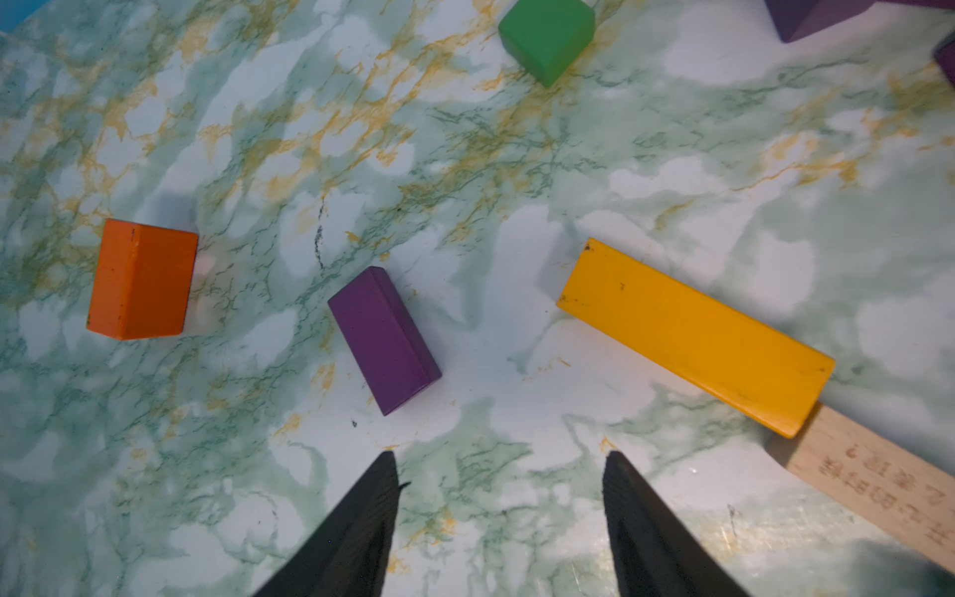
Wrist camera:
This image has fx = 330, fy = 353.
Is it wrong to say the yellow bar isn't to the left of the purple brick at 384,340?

no

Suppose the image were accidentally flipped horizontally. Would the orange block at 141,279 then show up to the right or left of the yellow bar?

right

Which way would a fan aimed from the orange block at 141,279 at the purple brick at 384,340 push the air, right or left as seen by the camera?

right

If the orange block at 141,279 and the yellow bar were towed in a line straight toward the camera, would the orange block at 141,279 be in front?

no

